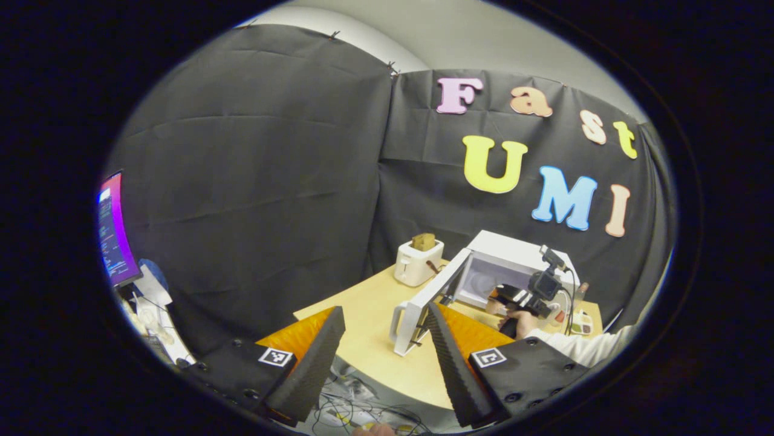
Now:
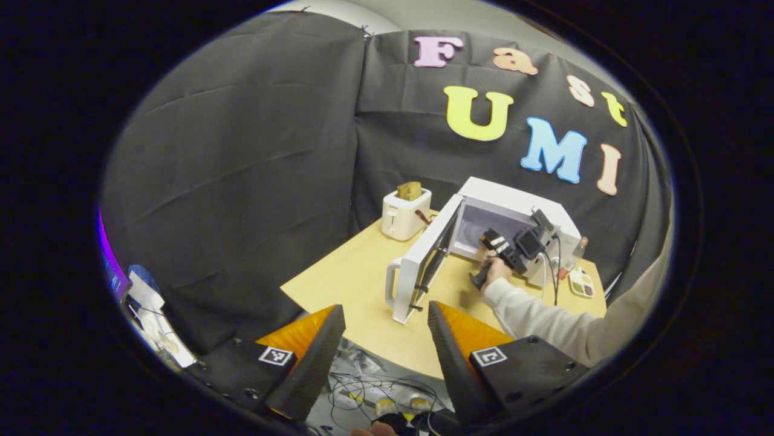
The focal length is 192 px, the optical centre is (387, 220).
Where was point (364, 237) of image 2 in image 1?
[377, 280]
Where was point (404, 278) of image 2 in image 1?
[409, 316]
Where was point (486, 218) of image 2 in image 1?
[493, 269]
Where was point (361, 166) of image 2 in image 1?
[382, 212]
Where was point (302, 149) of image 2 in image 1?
[328, 190]
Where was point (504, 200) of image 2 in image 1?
[509, 253]
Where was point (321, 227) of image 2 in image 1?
[337, 265]
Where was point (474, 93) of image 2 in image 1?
[491, 143]
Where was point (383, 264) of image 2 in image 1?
[391, 306]
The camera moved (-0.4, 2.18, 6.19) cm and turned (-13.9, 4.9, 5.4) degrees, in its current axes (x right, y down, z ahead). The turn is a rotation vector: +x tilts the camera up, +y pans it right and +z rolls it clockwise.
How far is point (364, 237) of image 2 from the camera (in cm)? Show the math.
Match in image 1: (377, 280)
Lens distortion: too large to triangulate
Estimated depth ≈ 77.2 cm
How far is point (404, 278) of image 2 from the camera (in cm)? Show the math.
Match in image 1: (409, 316)
Lens distortion: too large to triangulate
Estimated depth ≈ 32.8 cm
